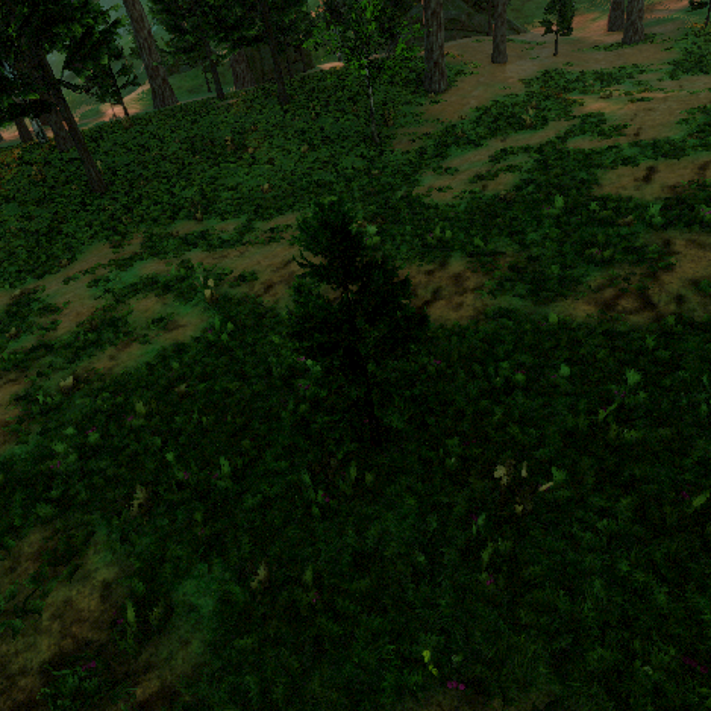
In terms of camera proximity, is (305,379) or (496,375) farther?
(305,379)

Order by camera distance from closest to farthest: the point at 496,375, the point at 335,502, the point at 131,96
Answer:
the point at 335,502
the point at 496,375
the point at 131,96

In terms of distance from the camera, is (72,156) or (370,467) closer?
(370,467)

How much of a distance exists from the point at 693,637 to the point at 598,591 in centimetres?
74

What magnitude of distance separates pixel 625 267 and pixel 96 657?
35.3 ft

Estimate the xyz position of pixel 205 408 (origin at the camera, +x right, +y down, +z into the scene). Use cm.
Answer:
(-273, 94, 856)

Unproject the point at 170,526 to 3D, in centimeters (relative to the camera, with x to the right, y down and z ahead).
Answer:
(-252, 230, 644)

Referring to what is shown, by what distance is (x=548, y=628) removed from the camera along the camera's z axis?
4841mm

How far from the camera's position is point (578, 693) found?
4.39 m

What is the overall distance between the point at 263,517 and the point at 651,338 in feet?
20.7

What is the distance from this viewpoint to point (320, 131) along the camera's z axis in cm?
2278

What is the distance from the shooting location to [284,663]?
15.9ft

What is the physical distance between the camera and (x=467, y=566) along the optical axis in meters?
5.43

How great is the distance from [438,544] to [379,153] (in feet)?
59.4

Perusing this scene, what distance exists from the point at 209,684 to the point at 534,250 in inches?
398

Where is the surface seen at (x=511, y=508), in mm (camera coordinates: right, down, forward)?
(1780, 1765, 5913)

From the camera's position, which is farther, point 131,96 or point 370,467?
point 131,96

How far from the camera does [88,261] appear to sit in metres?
16.4

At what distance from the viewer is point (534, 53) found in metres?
29.7

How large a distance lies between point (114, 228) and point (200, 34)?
648 inches

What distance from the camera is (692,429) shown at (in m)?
6.53

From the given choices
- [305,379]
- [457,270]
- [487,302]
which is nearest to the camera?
[305,379]

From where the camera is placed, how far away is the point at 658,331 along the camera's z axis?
8441mm
